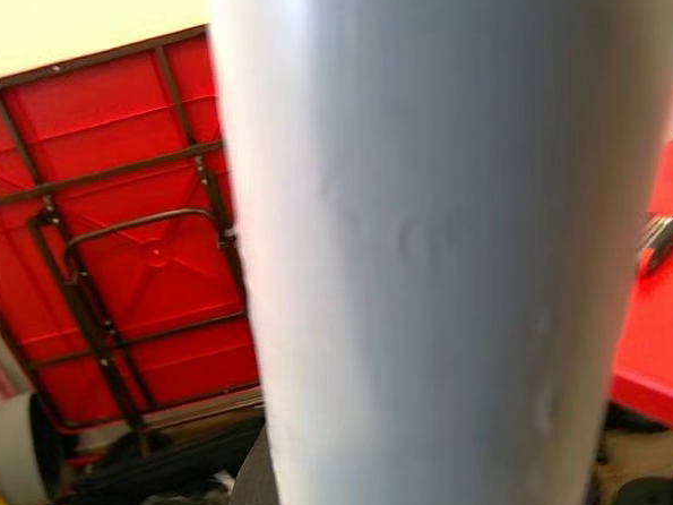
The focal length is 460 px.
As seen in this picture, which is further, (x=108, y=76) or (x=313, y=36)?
(x=108, y=76)

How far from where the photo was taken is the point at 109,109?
843mm

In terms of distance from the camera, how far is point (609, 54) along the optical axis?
3.9 cm

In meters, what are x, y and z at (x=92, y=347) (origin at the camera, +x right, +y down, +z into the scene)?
(-0.512, 0.197, 0.943)

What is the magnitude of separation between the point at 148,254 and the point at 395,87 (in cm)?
98.1

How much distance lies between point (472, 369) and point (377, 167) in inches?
0.90

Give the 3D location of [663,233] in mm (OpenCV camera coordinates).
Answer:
(313, -18, 441)

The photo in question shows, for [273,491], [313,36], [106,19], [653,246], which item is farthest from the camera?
[106,19]

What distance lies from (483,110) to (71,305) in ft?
3.406

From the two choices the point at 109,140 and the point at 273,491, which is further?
the point at 109,140

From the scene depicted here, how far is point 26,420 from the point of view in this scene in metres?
0.937

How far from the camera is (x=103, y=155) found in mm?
867

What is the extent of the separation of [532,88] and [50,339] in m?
1.154

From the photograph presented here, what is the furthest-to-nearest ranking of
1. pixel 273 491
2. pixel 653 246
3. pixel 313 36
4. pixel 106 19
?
pixel 106 19 → pixel 653 246 → pixel 273 491 → pixel 313 36

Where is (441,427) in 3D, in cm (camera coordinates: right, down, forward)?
(1.1, 1.8, 4.8)

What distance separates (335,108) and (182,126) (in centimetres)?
90.6

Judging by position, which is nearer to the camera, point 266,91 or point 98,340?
point 266,91

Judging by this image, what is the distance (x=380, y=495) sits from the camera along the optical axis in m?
0.048

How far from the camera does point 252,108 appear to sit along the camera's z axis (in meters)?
0.045

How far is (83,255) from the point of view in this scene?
3.027 ft

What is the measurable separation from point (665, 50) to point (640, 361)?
0.337 metres

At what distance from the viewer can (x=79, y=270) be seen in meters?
0.918

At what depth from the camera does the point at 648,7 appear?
49mm
